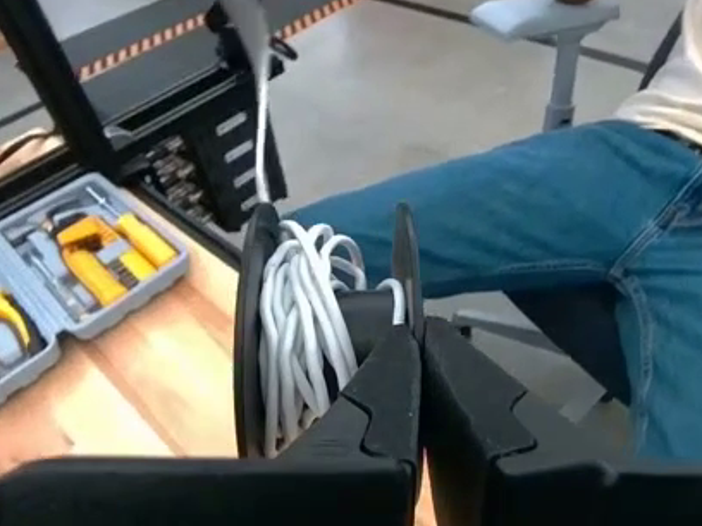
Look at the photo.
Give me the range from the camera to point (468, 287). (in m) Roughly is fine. Its depth is about 0.70 m.
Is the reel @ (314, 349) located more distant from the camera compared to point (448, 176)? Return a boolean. False
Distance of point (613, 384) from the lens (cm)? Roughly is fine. About 69 cm from the camera.
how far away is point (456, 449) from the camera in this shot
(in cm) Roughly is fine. About 7 cm from the camera.
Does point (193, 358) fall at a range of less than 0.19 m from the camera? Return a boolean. False
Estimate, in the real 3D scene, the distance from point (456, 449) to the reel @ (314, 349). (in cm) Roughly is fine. About 5 cm, straight-line.
